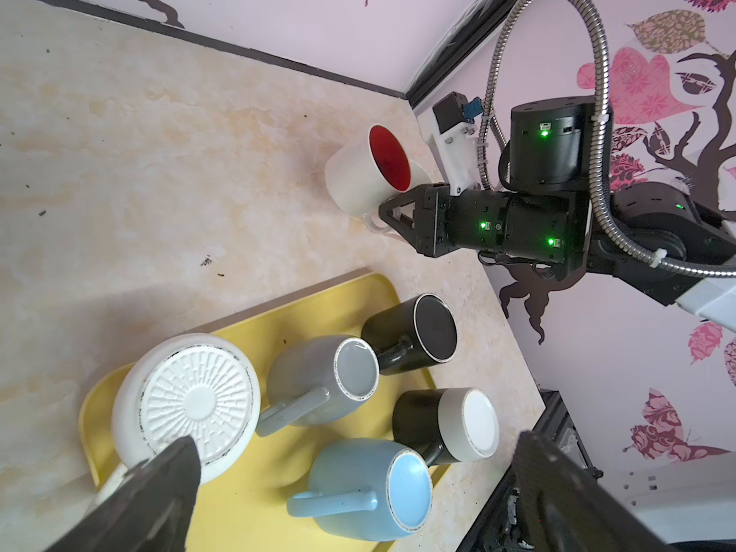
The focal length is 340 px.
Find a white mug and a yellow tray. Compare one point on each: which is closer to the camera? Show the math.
White mug: pixel (366, 172), depth ≈ 37.9 cm
Yellow tray: pixel (245, 540), depth ≈ 29.2 cm
Depths: 29.2 < 37.9
Closer: yellow tray
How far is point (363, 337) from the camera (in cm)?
45.2
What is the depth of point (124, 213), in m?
0.33
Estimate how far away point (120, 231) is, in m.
0.32
